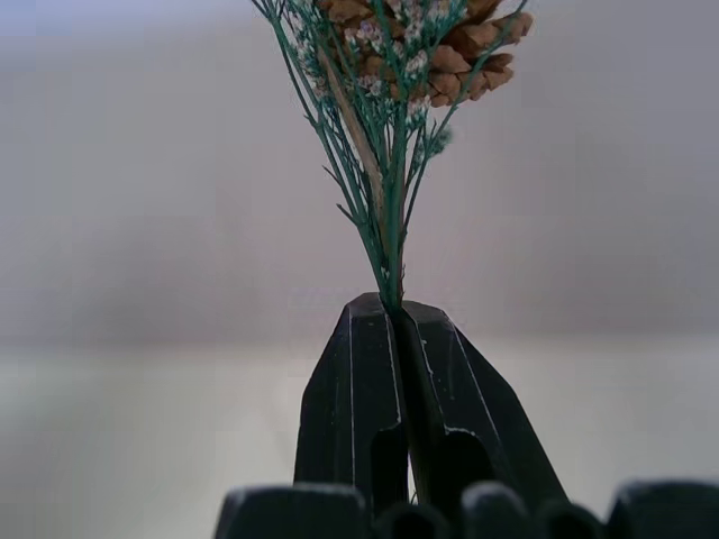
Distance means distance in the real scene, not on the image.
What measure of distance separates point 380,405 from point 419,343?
15 mm

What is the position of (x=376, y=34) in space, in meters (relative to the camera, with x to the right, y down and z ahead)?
(0.005, -0.049, 0.093)

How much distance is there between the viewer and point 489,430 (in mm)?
61

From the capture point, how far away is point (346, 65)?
0.311 ft

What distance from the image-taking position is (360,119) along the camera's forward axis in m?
0.10

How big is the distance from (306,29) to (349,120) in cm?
2.2

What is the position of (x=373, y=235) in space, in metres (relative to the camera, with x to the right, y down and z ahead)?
(0.004, -0.007, 0.097)

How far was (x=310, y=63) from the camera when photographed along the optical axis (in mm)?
100

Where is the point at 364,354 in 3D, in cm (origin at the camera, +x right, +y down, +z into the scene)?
(0.2, 1.4, 7.1)

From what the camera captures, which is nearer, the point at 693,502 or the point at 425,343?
the point at 693,502

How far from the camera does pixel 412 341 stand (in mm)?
74

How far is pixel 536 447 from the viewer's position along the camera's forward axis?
0.06 metres

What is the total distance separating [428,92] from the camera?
9.9cm

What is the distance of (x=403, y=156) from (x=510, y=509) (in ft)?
0.24

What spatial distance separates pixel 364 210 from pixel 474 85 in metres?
0.04

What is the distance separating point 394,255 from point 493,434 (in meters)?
0.04

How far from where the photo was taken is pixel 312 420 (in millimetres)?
63

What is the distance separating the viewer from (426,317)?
8.0 cm

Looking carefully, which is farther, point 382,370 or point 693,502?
point 382,370
